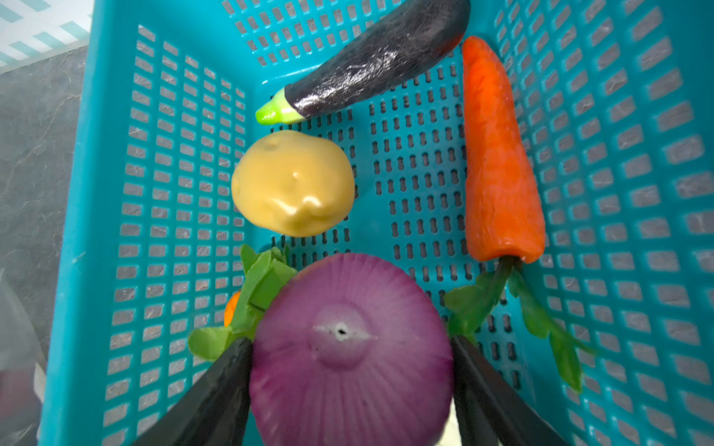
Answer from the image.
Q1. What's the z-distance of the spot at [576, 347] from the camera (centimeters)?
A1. 12.2cm.

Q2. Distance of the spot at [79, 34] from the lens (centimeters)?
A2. 36.8cm.

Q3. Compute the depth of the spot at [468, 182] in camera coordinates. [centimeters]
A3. 15.4cm.

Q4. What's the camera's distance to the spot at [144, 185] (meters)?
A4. 0.144m.

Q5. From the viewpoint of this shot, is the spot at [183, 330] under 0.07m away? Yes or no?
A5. No.

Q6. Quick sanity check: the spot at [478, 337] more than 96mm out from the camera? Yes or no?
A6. Yes.

